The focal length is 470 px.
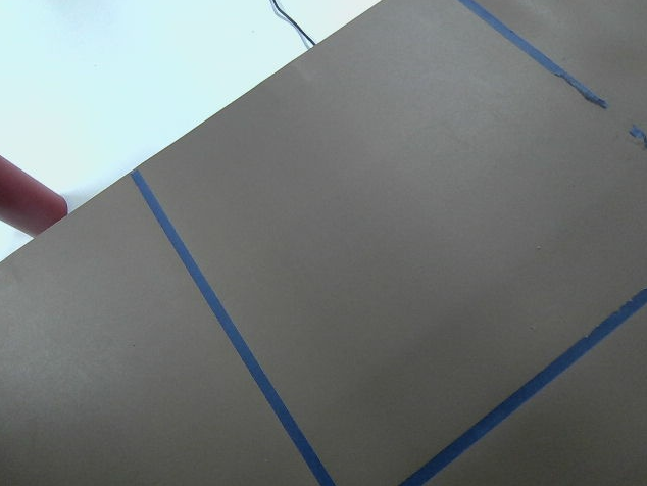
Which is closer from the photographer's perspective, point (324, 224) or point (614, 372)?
point (614, 372)

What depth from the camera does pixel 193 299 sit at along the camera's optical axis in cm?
44.5

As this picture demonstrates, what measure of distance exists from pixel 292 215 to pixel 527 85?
266mm

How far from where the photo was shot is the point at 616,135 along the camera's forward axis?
43.6 centimetres

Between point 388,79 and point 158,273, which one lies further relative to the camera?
point 388,79

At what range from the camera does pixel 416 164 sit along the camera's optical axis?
0.458m

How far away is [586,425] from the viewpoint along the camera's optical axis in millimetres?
356

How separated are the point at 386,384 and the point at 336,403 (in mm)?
44

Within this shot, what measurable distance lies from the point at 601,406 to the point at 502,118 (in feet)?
0.878

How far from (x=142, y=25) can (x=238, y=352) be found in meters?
0.584

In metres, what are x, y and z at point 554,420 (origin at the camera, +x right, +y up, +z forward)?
(0.176, -0.135, 0.360)

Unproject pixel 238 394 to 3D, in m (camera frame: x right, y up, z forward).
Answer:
(-0.073, -0.130, 0.407)

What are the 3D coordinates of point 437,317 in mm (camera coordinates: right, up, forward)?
(97, -63, 403)

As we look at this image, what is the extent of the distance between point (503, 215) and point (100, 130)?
0.565 m

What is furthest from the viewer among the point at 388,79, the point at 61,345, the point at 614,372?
the point at 388,79

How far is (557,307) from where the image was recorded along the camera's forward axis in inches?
15.35

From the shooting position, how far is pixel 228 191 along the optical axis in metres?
0.482

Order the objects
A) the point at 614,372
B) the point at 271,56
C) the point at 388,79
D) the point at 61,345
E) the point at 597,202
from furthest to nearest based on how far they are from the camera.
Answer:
the point at 271,56
the point at 388,79
the point at 61,345
the point at 597,202
the point at 614,372

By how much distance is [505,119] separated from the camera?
460mm

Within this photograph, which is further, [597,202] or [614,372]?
[597,202]

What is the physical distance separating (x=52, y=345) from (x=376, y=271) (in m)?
0.315

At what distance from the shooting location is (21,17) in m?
0.796

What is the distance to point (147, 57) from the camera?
28.25 inches
